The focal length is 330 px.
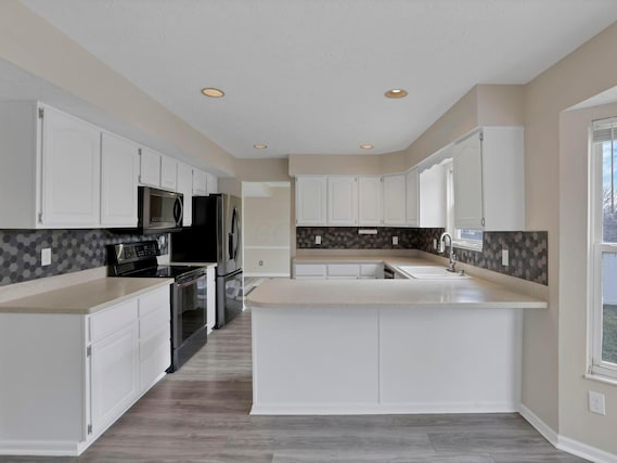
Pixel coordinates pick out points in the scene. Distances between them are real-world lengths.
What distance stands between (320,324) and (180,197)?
7.61ft

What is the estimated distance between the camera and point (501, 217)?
7.42 feet

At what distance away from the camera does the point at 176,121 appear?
3024mm

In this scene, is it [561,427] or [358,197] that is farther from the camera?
[358,197]

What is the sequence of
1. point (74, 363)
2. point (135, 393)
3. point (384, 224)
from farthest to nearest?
1. point (384, 224)
2. point (135, 393)
3. point (74, 363)

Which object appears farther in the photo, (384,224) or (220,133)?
(384,224)

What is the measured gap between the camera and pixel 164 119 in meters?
2.80

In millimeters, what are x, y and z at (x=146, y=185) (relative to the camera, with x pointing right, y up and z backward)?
(-1468, 415, -3117)

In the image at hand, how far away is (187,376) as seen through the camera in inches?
118

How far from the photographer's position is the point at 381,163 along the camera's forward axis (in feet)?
15.1

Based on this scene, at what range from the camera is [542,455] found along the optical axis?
186 cm

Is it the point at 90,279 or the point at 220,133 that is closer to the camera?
the point at 90,279

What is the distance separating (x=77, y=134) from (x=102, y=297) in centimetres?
108

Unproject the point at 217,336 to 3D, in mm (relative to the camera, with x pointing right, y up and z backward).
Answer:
(-1070, -1244, -4003)

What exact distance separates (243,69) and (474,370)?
2.51 metres

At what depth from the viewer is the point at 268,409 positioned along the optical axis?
232 centimetres

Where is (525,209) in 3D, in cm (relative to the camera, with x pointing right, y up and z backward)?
(150, 15, -224)

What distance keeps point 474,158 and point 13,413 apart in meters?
3.33

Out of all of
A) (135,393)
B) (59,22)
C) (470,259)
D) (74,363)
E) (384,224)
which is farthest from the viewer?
(384,224)

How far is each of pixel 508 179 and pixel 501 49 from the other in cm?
86

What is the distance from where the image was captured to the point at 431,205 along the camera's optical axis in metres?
4.00

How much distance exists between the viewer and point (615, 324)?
1.83 m

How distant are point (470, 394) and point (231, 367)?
2041 millimetres
